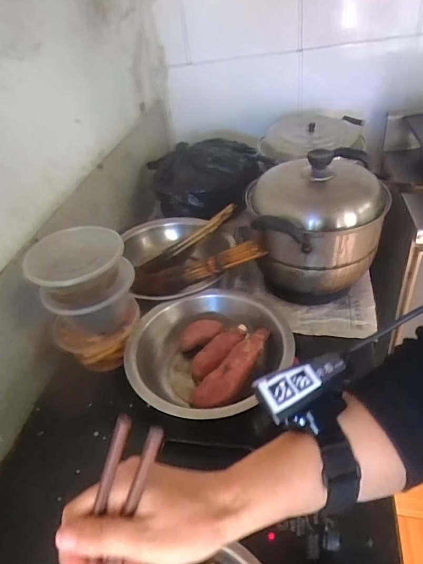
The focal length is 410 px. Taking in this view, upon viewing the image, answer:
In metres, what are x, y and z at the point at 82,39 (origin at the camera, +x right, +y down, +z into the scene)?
(-0.241, -0.454, 0.771)

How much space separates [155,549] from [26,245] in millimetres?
507

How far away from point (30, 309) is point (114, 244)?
0.162m

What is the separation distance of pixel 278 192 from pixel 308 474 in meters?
0.506

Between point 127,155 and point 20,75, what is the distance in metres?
0.369

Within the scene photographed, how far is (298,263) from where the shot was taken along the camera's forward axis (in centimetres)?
70.8

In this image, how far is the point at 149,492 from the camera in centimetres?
25.9

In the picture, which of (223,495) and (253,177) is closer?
(223,495)

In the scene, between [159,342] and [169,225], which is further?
[169,225]

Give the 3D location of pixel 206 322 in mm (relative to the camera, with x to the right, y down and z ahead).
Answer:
(-9, 70, 707)

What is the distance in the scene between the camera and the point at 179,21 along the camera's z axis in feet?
3.282

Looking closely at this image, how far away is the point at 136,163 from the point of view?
101.5 cm

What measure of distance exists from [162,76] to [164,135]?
0.142m

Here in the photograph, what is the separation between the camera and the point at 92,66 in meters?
0.820

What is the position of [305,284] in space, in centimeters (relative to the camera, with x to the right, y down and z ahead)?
(16.8, 0.4, 73.6)

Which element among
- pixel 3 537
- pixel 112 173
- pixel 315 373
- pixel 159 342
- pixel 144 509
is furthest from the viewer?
pixel 112 173

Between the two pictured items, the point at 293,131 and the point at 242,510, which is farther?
the point at 293,131

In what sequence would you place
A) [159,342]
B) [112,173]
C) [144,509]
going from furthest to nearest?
[112,173] → [159,342] → [144,509]

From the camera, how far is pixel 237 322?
2.446ft

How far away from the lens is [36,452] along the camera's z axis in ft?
1.991

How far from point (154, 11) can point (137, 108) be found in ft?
0.719

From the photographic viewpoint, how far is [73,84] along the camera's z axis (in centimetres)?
75.5

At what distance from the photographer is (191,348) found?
71.0cm
